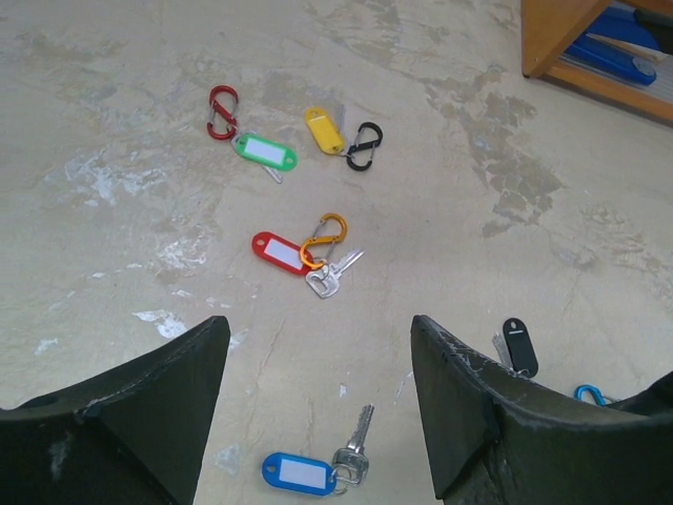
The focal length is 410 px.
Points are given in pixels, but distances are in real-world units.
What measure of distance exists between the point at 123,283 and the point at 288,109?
0.629ft

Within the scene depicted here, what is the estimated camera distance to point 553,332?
34.7 cm

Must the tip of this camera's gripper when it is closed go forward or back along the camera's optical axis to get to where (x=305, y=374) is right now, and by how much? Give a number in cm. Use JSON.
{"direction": "forward", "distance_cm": 13.7}

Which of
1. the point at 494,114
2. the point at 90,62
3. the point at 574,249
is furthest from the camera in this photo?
the point at 494,114

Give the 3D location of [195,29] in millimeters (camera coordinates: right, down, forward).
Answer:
(-127, -196, 351)

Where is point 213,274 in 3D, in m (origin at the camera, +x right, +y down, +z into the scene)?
(-0.091, 0.013, 0.291)

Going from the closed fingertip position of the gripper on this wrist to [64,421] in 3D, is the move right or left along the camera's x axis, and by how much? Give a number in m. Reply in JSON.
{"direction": "left", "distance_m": 0.032}

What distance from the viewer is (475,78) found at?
42.0 cm

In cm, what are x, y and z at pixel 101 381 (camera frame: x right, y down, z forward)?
(-5.1, 2.6, 8.5)

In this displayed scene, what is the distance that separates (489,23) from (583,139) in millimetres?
165

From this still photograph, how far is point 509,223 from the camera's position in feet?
1.220

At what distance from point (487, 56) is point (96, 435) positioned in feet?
1.587

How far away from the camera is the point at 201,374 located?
0.117 metres

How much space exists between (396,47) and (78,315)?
362 mm

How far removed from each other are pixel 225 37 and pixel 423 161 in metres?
0.206

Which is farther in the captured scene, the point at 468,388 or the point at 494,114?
the point at 494,114

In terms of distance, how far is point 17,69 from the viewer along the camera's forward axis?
0.301 m

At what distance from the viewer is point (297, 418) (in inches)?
10.83

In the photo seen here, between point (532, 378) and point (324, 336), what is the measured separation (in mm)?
175

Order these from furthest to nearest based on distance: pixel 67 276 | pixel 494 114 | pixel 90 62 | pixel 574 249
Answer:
pixel 494 114 > pixel 574 249 > pixel 90 62 > pixel 67 276

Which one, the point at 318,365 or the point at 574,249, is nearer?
the point at 318,365

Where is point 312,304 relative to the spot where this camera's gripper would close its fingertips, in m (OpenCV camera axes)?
(-0.013, 0.011, 0.154)

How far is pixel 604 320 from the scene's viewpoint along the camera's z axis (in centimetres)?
36.5

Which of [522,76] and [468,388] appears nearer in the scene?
[468,388]

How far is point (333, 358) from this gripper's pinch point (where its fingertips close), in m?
0.154

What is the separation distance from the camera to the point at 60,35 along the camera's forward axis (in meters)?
0.318

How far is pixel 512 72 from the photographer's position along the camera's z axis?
0.437m
